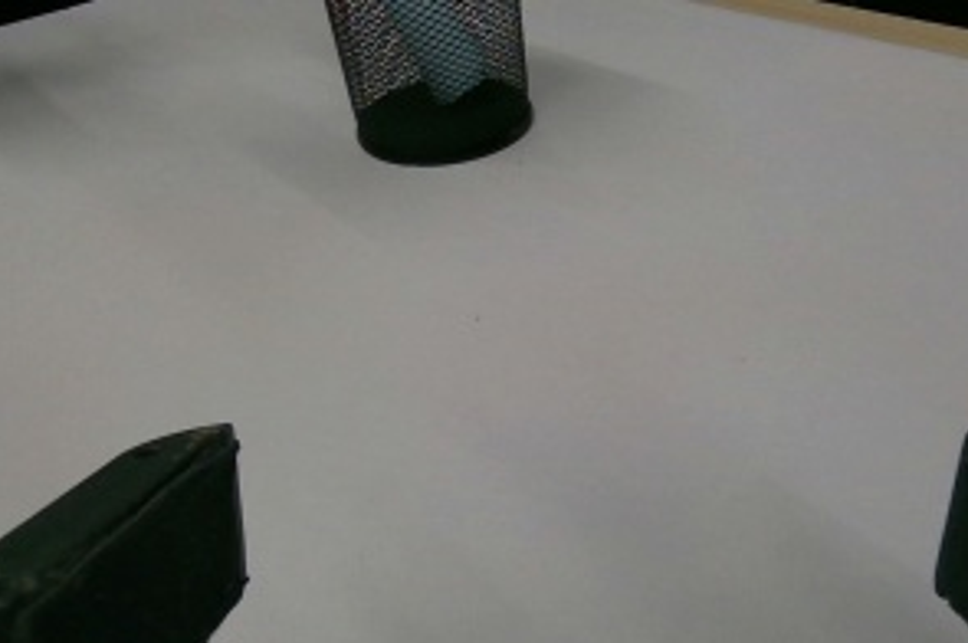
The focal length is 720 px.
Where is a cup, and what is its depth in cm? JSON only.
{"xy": [438, 73], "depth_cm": 28.8}
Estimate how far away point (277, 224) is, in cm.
29.0
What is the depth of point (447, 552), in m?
0.17
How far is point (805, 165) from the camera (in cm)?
28.5
